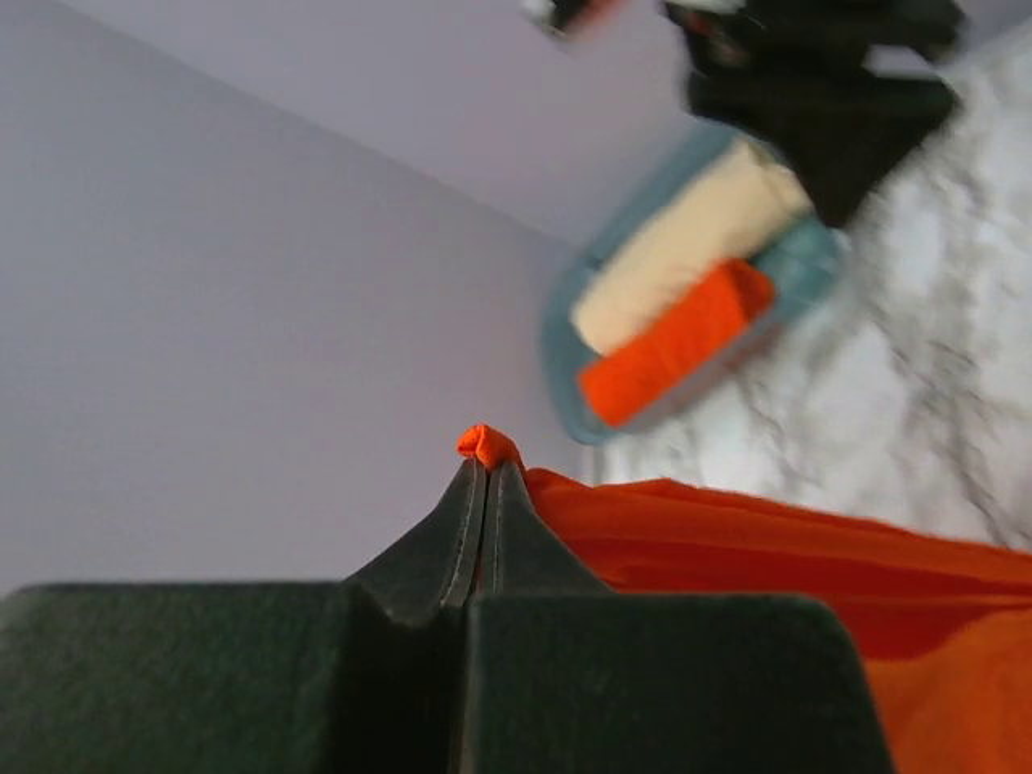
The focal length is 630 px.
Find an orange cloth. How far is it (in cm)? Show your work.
Pixel: (718, 310)
Edges: (592, 406), (762, 274)
Apparent span = √((762 - 592)² + (406 - 274)²) = 215 px
Real span ≈ 22.3 cm
Depth = focal length × real span / apparent span = 630 × 22.3 / 215 = 65.3 cm
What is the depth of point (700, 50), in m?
0.227
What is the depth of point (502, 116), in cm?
67.5
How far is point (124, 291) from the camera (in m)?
0.544
